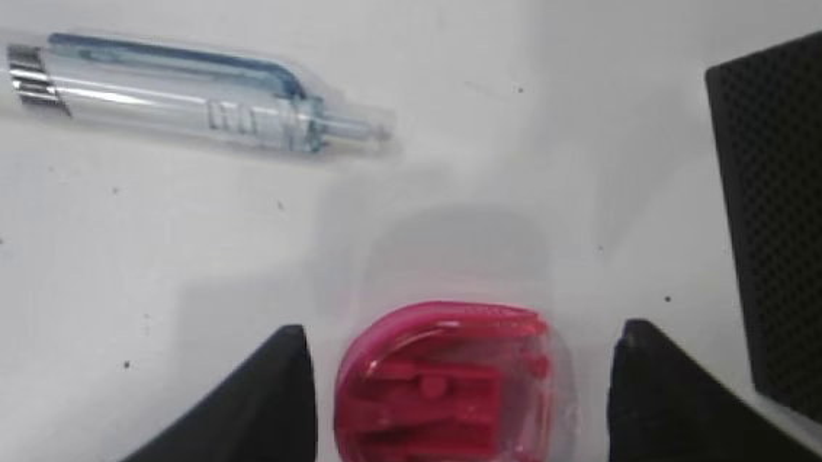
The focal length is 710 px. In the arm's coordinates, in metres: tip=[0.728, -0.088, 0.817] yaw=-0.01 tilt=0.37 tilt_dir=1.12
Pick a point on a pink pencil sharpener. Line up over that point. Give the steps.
Pink pencil sharpener: at (443, 407)
Where the gripper would land: (452, 328)
Offset right in the picture: about -0.002 m
Offset up in the picture: about -0.015 m
Picture right, in the arm's axes = (cos(yaw), sin(yaw)) = (cos(-0.01), sin(-0.01)) = (1.000, -0.010)
Picture up, in the arm's axes = (-sin(yaw), cos(yaw)) = (0.010, 1.000)
Move = offset right * picture right + offset up * picture up = -0.002 * (1.000, -0.010) + (-0.015) * (0.010, 1.000) = (-0.002, -0.015) m
Target = tip + move = (0.728, -0.088) + (-0.002, -0.015) = (0.726, -0.103) m
Length of the move = sqrt((-0.002)^2 + (-0.015)^2) = 0.015 m
Lined up already (within 0.02 m)? 0.015 < 0.02, so yes
